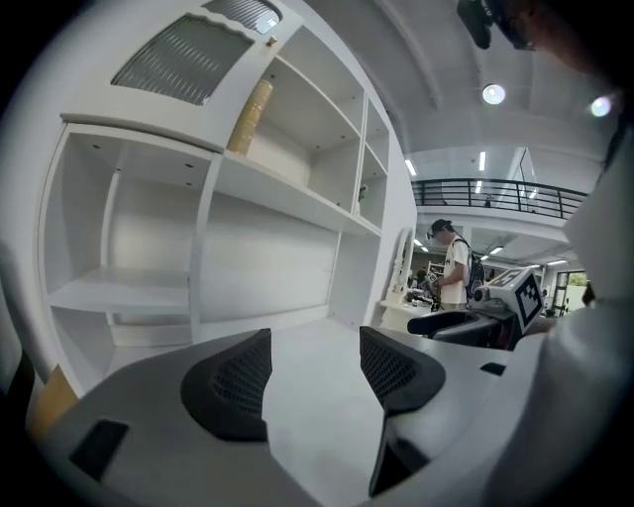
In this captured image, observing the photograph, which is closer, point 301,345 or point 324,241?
point 301,345

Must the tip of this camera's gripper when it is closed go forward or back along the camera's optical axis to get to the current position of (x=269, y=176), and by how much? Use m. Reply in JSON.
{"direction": "forward", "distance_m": 0.156}

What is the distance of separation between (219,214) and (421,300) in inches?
80.02

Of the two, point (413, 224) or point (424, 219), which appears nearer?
point (413, 224)

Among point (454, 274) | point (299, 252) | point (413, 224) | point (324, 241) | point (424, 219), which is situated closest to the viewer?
point (299, 252)

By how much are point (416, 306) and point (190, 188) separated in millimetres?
1875

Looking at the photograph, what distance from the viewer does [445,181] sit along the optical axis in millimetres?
3294

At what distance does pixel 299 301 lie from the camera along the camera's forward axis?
734 mm

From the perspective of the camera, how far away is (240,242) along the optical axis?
49.4cm

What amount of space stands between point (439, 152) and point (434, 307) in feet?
16.56

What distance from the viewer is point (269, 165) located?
1.630 ft

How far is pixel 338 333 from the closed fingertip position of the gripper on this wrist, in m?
0.68

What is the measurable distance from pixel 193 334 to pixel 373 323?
161.2 centimetres

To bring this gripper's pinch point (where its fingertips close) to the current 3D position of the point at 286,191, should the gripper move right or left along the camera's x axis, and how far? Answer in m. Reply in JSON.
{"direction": "left", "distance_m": 0.081}

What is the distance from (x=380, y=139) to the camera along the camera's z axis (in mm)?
705

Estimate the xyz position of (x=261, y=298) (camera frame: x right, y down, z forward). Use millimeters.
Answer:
(-231, 179, 581)

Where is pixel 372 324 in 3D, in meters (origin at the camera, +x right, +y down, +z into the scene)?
(0.588, 0.732, 1.441)

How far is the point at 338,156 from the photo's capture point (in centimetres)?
53.2

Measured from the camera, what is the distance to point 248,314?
0.55 m

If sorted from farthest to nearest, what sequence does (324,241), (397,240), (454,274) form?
(397,240) > (454,274) > (324,241)

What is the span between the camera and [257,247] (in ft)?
1.78

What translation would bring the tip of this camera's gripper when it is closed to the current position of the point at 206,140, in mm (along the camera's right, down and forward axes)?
(-175, -227, 51)

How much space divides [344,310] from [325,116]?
89.3 cm

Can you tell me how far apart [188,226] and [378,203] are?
31.07 inches

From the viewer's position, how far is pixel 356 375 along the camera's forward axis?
0.41 metres

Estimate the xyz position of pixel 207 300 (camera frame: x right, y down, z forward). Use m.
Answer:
(-0.375, 0.156, 0.433)

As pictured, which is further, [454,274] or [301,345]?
[454,274]
